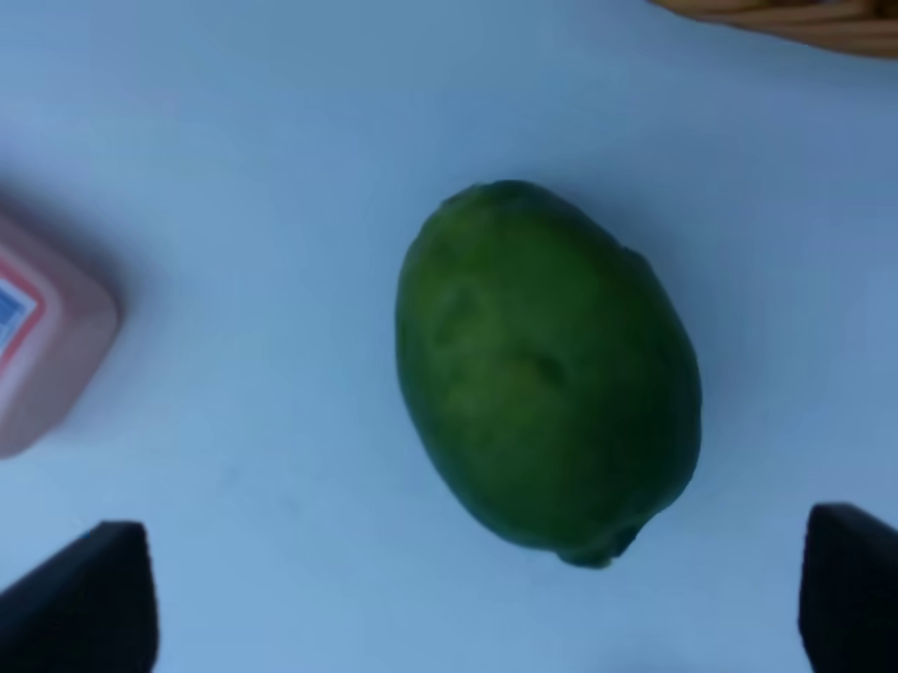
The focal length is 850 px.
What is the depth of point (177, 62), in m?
0.244
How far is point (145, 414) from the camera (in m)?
0.246
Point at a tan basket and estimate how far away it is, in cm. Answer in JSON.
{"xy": [852, 27], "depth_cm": 16.9}
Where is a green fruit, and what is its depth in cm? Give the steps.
Pixel: (550, 384)
Edge pixels: (414, 243), (672, 501)
Apparent size = sqrt((672 - 414)**2 + (501 - 243)**2) = 365 px
Physical size ~ 7.9 cm
Depth = focal length * physical size / apparent size = 850 * 7.9 / 365 = 18.4 cm
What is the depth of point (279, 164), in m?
0.242
